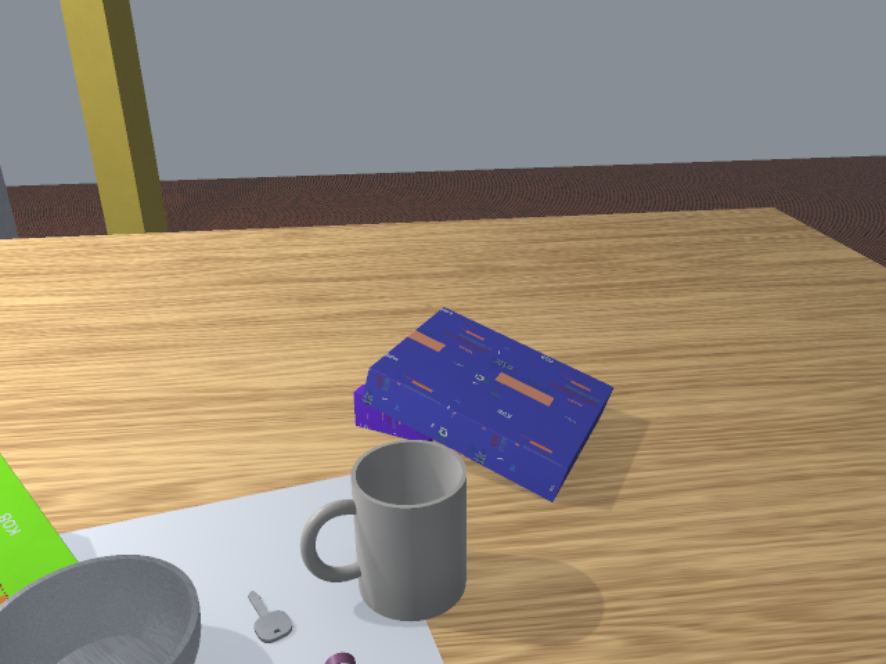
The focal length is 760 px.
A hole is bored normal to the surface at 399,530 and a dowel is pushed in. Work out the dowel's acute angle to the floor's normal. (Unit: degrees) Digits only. 90
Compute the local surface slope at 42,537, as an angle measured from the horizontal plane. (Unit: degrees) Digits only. 23
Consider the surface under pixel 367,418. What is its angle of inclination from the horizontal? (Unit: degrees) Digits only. 90
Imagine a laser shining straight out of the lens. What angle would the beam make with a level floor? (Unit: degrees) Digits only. 25
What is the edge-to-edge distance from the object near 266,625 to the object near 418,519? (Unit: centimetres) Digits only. 3.1
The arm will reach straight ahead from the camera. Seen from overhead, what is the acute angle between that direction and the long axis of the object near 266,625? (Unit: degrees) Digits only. 35
